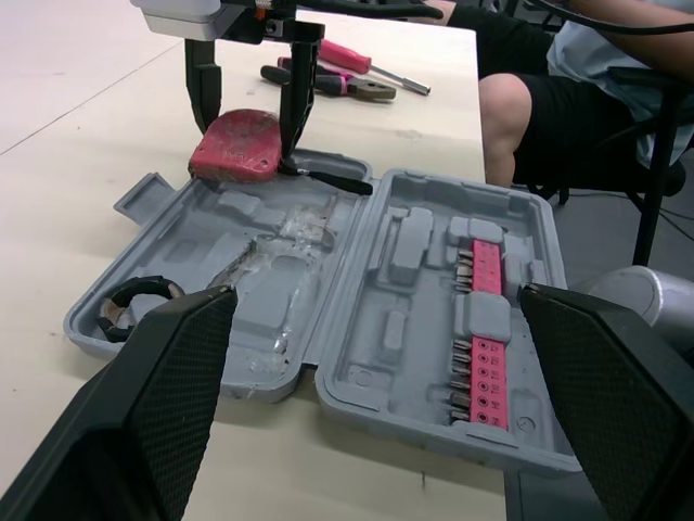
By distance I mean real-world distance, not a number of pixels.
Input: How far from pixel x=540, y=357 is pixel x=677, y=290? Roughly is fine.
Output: The distance of pixel x=677, y=290 from pixel x=540, y=357 is about 32 cm.
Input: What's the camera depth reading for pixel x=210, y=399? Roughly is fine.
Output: Judging by eye, pixel x=210, y=399 is 8 cm from the camera.
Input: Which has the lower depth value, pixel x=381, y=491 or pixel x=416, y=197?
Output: Comparing how far pixel x=381, y=491 and pixel x=416, y=197 are from the camera, the nearer is pixel x=381, y=491.
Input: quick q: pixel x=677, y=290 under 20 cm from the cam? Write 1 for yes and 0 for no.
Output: 0
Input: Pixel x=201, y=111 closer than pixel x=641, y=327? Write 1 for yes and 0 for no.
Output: 0
